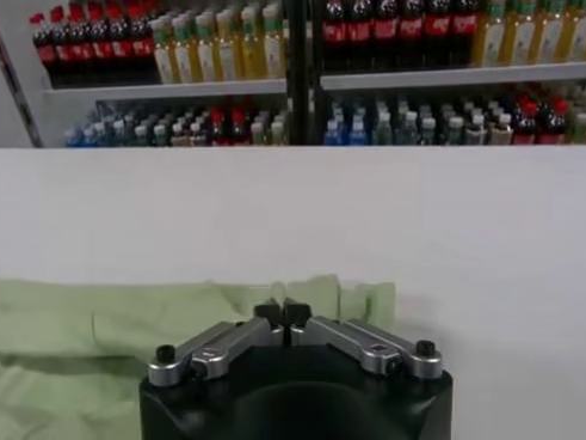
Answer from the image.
closer to camera: the spot at <382, 209> or the green fabric at <66, 341>?
the green fabric at <66, 341>
closer to camera: the spot at <88, 54> or the spot at <461, 209>?
the spot at <461, 209>
closer to camera: the spot at <505, 273> or the spot at <335, 68>?
the spot at <505, 273>
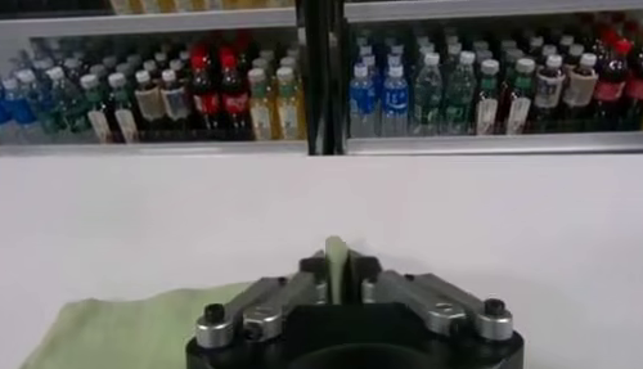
closer to camera: the spot at <511, 50> or the shirt at <107, 346>?
the shirt at <107, 346>
closer to camera: the spot at <575, 13> or the spot at <387, 226>?
the spot at <387, 226>
closer to camera: the spot at <584, 151> or the spot at <221, 211>?
the spot at <221, 211>
